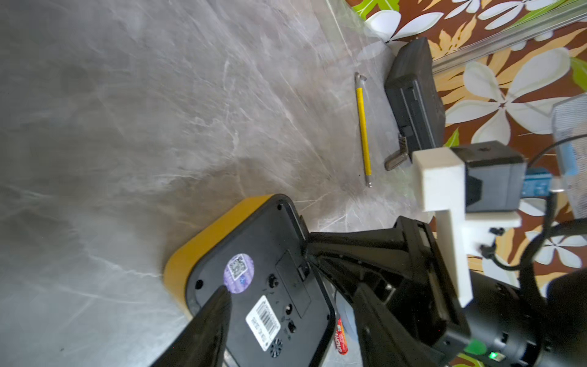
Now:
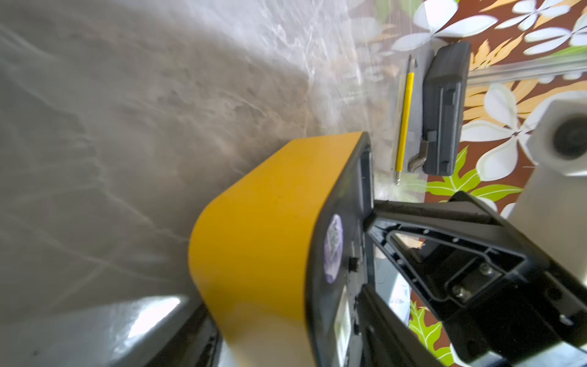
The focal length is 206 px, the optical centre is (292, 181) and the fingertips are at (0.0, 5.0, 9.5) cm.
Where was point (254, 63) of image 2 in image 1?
[179, 149]
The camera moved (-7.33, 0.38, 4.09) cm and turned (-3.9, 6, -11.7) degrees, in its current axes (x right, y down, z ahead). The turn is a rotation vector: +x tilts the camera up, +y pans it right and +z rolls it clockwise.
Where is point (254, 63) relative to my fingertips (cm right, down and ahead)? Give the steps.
Match in image 1: (179, 149)
Lens distortion: small
Without the rotation = (179, 149) rotated by (3.9, -6, 11.7) degrees = (158, 105)
Parallax in x = 158 - 254 = -96 px
Pixels from centre = 158 - 292 = -134 px
Depth = (focal length * move right - pixels from centre * move ahead) / parallax = (206 * (-7.33) - (-134) * 4.09) / (-96) = (-1509.98 - (-548.06)) / (-96) = -961.92 / (-96) = 10.0 cm
Right of the camera ≈ -1.8 cm
Down from the camera ≈ -5.4 cm
From the fingertips = (right, down, depth) - fingertips = (-1.8, -5.4, 10.0) - (0.0, 5.0, 9.5) = (-1.8, -10.4, 0.5) cm
Would closing now pinch that exact spot? no
